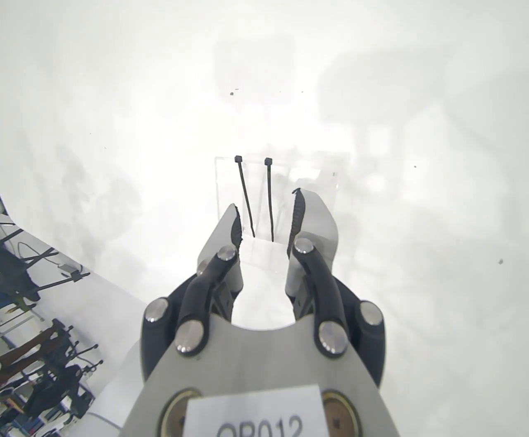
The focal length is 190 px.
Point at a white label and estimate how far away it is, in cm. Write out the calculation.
Location: (292, 411)
Opposite edges: (186, 410), (323, 410)
Apparent size = 323 − 186 = 137 px
Real size ≈ 3.3 cm
Distance from the camera = focal length × real size ÷ apparent size = 190 × 3.3 ÷ 137 = 4.6 cm
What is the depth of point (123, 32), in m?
0.174
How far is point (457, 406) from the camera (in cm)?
19.2
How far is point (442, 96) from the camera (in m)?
0.116
